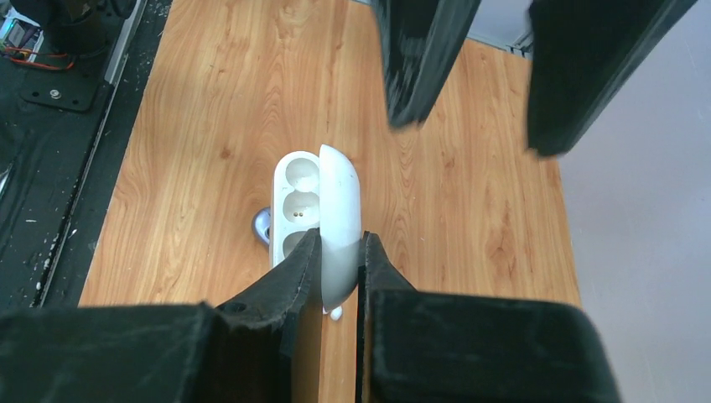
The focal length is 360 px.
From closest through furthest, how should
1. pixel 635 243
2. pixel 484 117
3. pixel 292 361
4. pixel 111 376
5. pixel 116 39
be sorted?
1. pixel 111 376
2. pixel 292 361
3. pixel 116 39
4. pixel 635 243
5. pixel 484 117

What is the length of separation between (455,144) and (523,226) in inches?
7.06

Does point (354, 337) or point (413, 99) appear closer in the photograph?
point (354, 337)

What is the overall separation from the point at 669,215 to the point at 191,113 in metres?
0.670

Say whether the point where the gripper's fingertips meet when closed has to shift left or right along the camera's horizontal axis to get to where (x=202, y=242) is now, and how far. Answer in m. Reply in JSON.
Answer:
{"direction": "left", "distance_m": 0.175}

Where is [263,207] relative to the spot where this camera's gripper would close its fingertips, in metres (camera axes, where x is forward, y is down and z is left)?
(0.324, -0.007, 0.110)

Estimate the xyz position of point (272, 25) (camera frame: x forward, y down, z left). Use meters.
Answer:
(0.573, -0.278, 0.126)

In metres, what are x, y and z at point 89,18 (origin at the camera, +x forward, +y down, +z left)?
(0.413, -0.210, 0.304)

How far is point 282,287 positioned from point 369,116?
20.30 inches

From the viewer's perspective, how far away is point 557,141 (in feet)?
0.372

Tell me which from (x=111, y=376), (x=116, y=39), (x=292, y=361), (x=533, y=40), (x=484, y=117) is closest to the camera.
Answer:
(x=111, y=376)

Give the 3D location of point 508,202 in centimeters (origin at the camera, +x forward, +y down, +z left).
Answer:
(61.3, 0.6, -26.8)

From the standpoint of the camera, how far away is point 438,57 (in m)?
0.083

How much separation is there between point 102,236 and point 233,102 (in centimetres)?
23.6

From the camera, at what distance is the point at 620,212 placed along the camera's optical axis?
0.558 meters

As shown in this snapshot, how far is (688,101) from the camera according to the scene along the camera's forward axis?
49.4cm

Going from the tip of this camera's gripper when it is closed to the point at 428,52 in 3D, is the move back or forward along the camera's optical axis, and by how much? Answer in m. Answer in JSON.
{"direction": "back", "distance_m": 0.067}

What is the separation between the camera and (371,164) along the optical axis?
54.9 cm

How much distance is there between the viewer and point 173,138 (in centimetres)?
46.4

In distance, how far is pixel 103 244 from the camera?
15.77 inches

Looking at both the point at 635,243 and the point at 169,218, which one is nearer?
the point at 169,218

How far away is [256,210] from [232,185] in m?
0.045

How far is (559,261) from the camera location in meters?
0.607

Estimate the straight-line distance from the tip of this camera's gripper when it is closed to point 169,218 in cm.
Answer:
35.5

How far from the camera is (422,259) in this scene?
0.525 m

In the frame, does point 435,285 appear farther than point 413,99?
Yes

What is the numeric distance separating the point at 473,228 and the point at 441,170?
106mm
